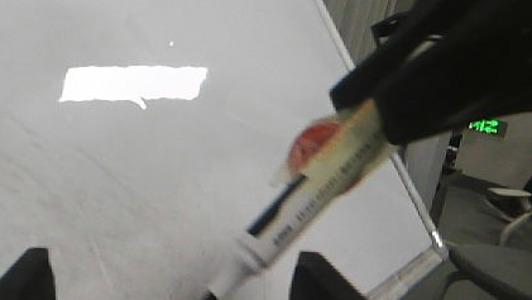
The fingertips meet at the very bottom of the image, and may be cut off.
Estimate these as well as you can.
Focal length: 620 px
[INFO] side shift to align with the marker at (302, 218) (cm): right: 4.4
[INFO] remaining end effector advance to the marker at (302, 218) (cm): 8.6
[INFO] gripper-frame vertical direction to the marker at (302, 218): down
